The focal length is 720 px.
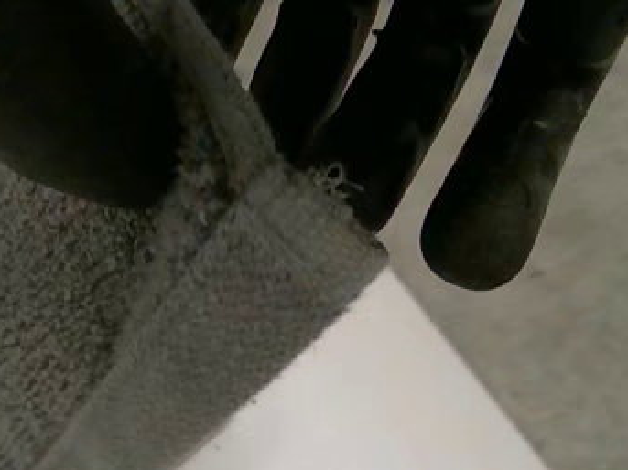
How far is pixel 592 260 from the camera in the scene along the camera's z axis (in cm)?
64.7

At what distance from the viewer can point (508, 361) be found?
693mm

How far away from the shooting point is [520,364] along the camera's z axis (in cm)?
68.7

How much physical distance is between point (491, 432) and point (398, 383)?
128 millimetres

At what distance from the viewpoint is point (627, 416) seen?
0.657 metres

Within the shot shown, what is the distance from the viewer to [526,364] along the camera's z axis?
686mm

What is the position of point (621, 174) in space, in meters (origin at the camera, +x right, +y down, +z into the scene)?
(0.254, -0.049, 0.626)

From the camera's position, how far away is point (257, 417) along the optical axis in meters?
0.426

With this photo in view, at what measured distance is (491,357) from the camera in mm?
698

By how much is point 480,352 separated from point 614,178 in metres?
0.197

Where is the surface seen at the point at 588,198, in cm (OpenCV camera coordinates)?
(23.2, -3.0, 64.0)

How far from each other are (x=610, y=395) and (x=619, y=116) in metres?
0.245

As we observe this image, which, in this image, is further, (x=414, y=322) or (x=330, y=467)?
(x=414, y=322)

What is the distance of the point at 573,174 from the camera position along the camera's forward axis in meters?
0.641

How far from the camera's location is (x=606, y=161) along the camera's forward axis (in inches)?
24.77

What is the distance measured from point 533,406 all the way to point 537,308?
97 mm

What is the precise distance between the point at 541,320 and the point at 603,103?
0.642 ft

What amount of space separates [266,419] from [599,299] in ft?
1.172

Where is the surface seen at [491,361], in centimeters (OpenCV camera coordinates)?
(16.8, 12.1, 69.8)

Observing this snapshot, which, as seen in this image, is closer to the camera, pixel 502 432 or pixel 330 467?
pixel 330 467
